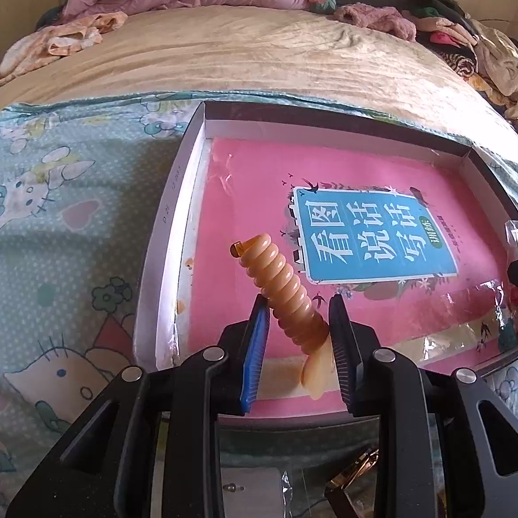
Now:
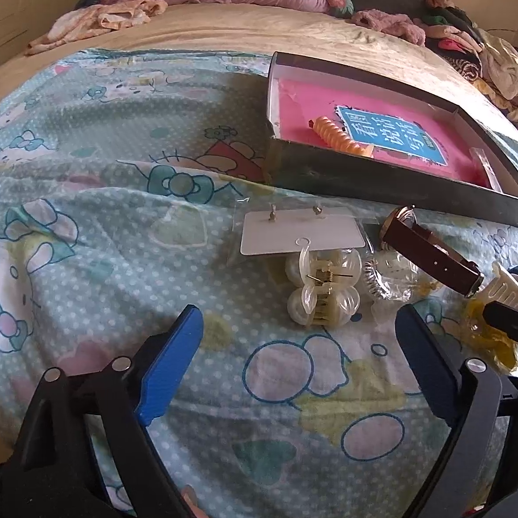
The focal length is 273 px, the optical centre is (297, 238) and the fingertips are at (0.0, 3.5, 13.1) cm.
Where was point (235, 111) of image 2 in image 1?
[128, 249]
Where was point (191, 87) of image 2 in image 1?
[84, 189]
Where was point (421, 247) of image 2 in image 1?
out of view
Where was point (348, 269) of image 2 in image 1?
out of view
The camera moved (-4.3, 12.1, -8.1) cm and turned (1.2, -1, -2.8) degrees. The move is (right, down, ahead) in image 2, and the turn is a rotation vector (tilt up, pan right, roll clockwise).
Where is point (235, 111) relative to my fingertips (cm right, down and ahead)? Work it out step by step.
In image 1: (128, 249)
Lens distortion: too large to triangulate
Estimated depth: about 22.9 cm
Right of the camera: about -5.7 cm
Down from the camera: about -11.8 cm
Offset = (right, down, depth) - fingertips = (-5.7, -11.8, 22.9) - (0.0, 3.5, 13.1) = (-5.7, -15.3, 9.8) cm
Would closing now pinch that exact spot? no
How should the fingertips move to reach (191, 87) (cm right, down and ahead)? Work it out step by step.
In image 1: (84, 189)
Lens distortion: too large to triangulate
Estimated depth: about 24.6 cm
Right of the camera: about -11.5 cm
Down from the camera: about -16.4 cm
Offset = (right, down, depth) - fingertips = (-11.5, -16.4, 24.6) - (0.0, 3.5, 13.1) = (-11.5, -19.9, 11.5) cm
Would closing now pinch that exact spot? no
